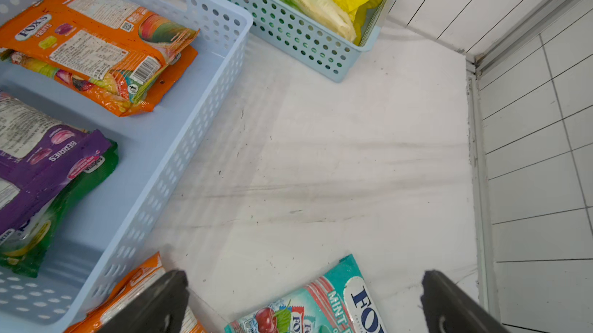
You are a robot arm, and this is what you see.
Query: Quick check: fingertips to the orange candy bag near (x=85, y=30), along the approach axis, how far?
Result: 25.2 centimetres.
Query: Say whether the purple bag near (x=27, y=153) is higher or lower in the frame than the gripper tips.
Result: Higher.
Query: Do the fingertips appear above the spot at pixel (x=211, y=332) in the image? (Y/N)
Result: Y.
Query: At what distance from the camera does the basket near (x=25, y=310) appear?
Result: 16.9 centimetres.
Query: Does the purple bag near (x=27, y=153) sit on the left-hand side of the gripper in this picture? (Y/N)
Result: Y.
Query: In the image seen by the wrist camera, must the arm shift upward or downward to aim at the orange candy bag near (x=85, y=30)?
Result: Up.
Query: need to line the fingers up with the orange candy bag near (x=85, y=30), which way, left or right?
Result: Left.
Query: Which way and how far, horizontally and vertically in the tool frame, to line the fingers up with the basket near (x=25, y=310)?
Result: Left 19.5 centimetres; down 8.4 centimetres.
